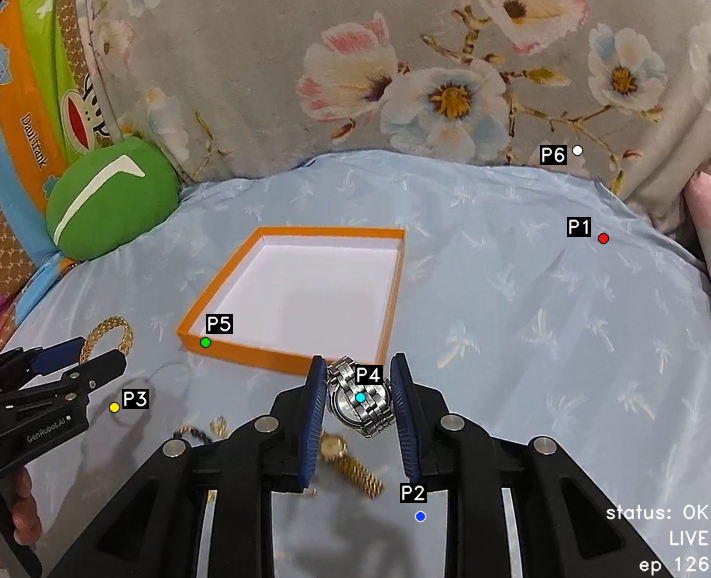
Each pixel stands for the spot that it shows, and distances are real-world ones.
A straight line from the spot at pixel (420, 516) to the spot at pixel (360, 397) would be twelve centimetres long.
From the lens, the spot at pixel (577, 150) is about thirty-nine centimetres away.
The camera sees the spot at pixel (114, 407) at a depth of twenty-three centimetres.
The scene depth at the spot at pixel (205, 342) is twenty-seven centimetres.
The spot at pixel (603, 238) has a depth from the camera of thirty-six centimetres.
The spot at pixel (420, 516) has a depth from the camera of sixteen centimetres.
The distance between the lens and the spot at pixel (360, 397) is twelve centimetres.
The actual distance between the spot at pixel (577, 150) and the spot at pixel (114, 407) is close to seventy-five centimetres.
